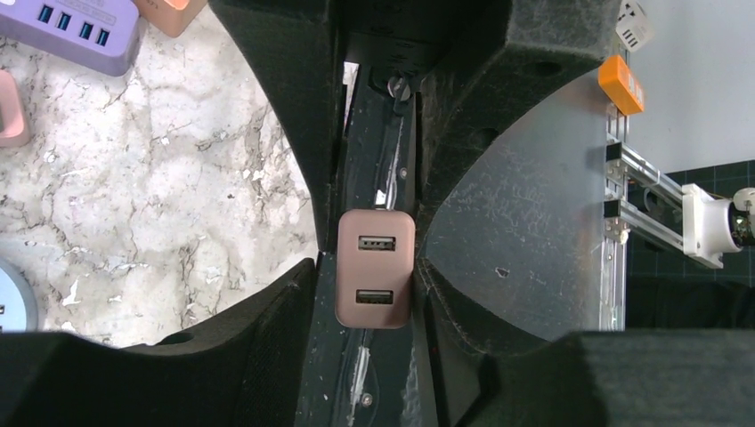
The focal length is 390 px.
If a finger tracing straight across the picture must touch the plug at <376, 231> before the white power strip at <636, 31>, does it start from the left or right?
left
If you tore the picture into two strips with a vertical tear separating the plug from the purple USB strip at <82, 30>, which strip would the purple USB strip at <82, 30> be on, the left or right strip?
left
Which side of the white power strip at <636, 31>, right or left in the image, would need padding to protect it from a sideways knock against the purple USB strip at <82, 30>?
left
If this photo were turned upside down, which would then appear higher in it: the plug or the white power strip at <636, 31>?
the plug
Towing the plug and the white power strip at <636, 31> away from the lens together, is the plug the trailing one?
yes
